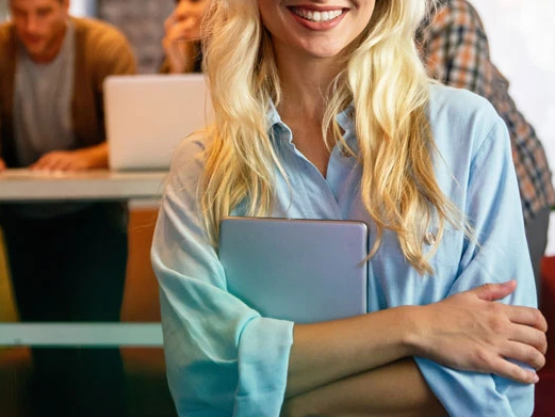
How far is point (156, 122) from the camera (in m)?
2.975
